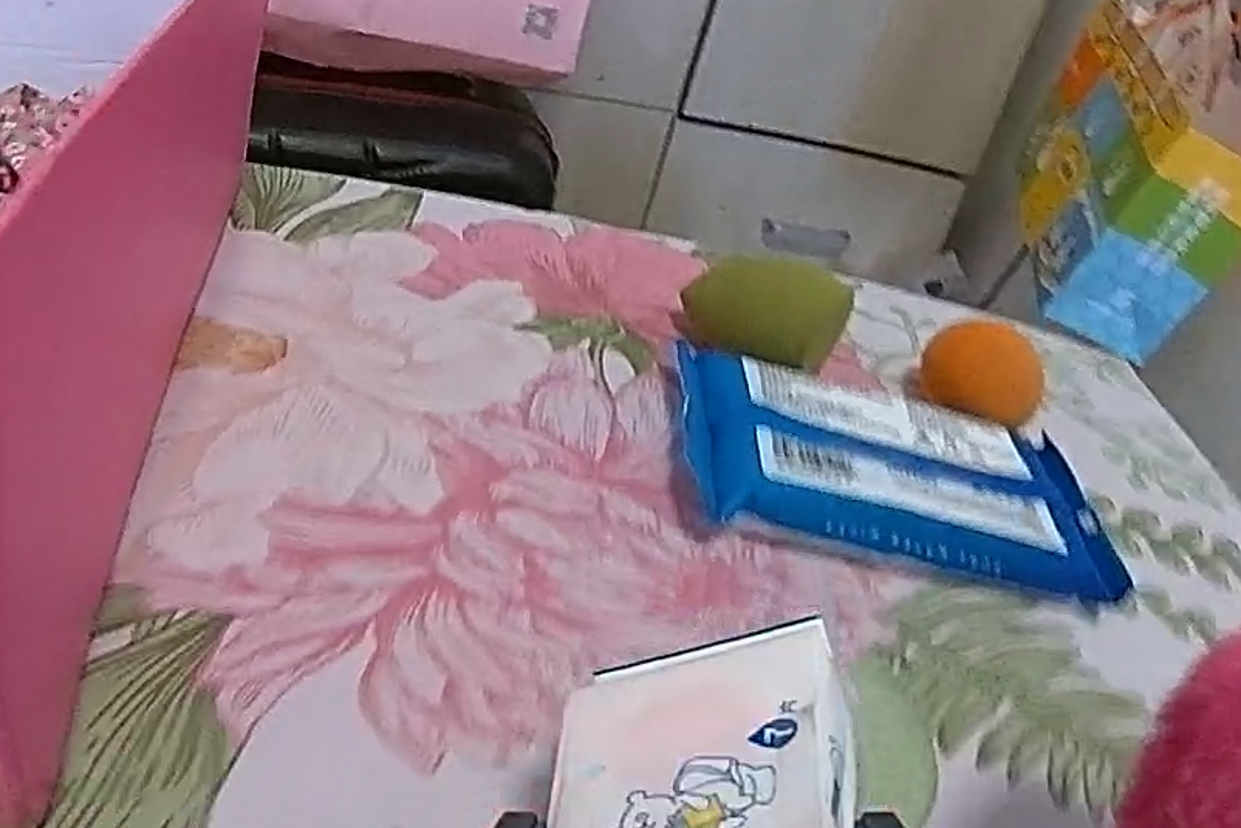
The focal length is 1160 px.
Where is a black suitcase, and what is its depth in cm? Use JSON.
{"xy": [455, 135], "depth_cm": 81.2}
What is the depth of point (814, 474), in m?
0.295
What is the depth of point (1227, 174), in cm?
71.4
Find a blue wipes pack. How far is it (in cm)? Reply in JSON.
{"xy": [782, 449], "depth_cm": 30.0}
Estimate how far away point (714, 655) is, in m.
0.168
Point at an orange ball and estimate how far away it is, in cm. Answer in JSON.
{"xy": [980, 366], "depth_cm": 36.2}
